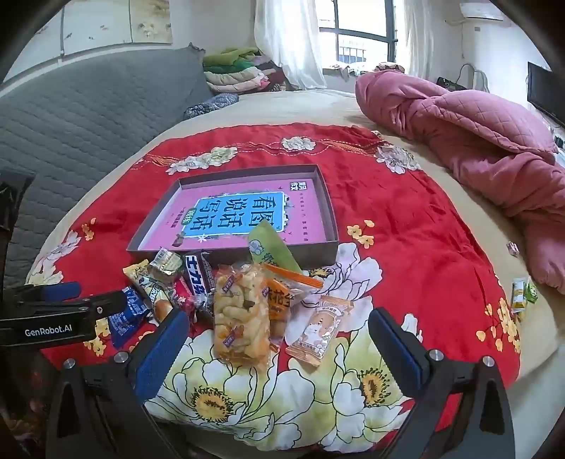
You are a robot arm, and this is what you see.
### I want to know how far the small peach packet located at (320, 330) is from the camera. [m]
0.189 m

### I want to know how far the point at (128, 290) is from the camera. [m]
0.227 m

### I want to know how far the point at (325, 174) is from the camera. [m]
0.433 m

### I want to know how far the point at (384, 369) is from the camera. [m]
0.159 m

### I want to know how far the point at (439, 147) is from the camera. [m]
0.515 m

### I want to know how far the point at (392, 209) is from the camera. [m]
0.328 m

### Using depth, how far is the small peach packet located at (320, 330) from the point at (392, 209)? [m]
0.250 m

